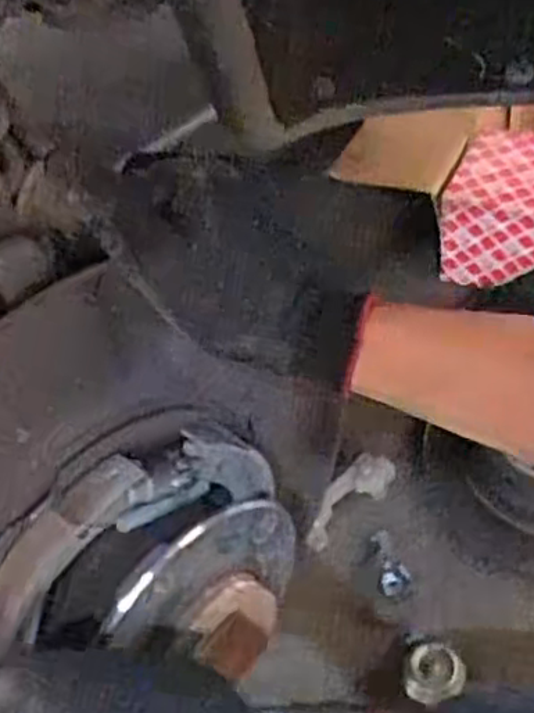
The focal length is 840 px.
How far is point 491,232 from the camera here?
101.5cm

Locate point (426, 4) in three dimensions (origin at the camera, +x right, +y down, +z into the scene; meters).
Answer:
(0.093, -0.205, 0.478)

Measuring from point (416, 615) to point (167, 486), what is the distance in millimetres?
471

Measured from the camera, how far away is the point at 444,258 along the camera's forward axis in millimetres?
1078

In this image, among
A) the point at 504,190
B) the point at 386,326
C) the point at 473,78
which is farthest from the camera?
the point at 504,190

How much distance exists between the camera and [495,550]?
2.695ft

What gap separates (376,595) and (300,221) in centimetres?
46.7

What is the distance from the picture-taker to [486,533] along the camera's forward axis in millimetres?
829

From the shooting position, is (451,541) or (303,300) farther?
(303,300)

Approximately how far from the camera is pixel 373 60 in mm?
563

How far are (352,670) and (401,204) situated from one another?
54.4 centimetres

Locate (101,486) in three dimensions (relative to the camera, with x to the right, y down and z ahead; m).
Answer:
(-0.074, 0.058, 0.394)

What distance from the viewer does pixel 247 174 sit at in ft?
3.439

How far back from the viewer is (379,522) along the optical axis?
2.772 ft

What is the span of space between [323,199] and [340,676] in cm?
54.6

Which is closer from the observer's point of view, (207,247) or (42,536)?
(42,536)

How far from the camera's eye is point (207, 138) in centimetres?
100.4

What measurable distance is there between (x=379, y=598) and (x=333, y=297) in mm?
437

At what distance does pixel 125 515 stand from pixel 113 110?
673mm

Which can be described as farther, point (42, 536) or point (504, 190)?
point (504, 190)

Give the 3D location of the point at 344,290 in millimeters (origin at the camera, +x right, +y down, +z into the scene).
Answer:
(105, -89, 1116)

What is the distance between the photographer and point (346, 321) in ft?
3.740

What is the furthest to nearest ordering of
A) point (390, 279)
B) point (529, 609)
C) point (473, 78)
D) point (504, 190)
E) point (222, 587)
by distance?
point (390, 279), point (504, 190), point (529, 609), point (473, 78), point (222, 587)
